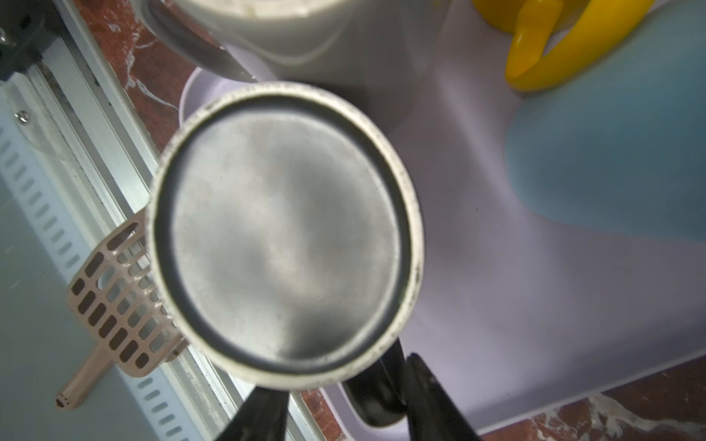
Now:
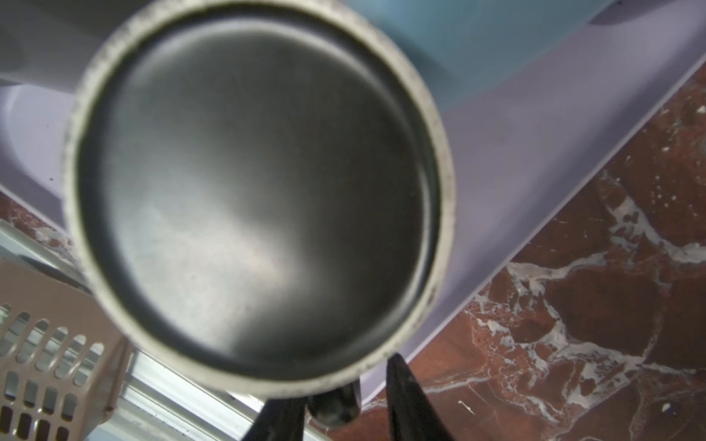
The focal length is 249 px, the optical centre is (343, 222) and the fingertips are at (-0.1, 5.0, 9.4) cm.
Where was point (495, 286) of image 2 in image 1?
[569, 407]
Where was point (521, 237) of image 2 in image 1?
[621, 375]
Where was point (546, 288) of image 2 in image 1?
[624, 433]
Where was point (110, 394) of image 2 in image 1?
[181, 341]
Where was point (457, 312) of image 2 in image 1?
[525, 417]
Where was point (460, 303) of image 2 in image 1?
[532, 410]
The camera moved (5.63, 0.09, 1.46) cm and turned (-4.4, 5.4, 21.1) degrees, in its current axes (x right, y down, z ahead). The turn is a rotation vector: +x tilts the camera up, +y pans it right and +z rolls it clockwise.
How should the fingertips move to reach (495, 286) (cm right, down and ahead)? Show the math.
In image 1: (569, 407)
Lens distortion: small
Corrected for the turn = (569, 407) rotated by (4.4, -5.4, -21.1) degrees = (563, 289)
Disparity in x = 563 − 495 = 68 px
Pixels from centre = 563 − 343 = 220 px
Depth = (focal length × move right − pixels from centre × move ahead) ÷ disparity = (249 × 5.63 − 220 × 1.46) ÷ 68 = (1401.87 − 321.2) ÷ 68 = 1080.67 ÷ 68 = 15.9 cm
Right of the camera ≈ 9.7 cm
Down from the camera ≈ 3.9 cm
Offset = (right, down, depth) − fingertips = (9.7, 3.9, 15.9) − (-0.1, 5.0, 9.4) = (9.8, -1.1, 6.5) cm
Between the fingers? no
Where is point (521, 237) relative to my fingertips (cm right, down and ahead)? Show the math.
In image 1: (621, 375)
Lens distortion: small
Corrected for the turn = (621, 375) rotated by (4.4, -5.4, -21.1) degrees = (595, 246)
Disparity in x = 595 − 521 = 74 px
Pixels from centre = 595 − 343 = 252 px
Depth = (focal length × move right − pixels from centre × move ahead) ÷ disparity = (249 × 5.63 − 252 × 1.46) ÷ 74 = (1401.87 − 367.92) ÷ 74 = 1033.95 ÷ 74 = 14.0 cm
Right of the camera = (x − centre x) × depth ÷ focal length = (521 − 343) × 14.0 ÷ 249 = 10.0 cm
Down from the camera = (y − centre y) × depth ÷ focal length = (237 − 222) × 14.0 ÷ 249 = 0.8 cm
Offset = (right, down, depth) − fingertips = (10.0, 0.8, 14.0) − (-0.1, 5.0, 9.4) = (10.1, -4.2, 4.6) cm
Between the fingers? no
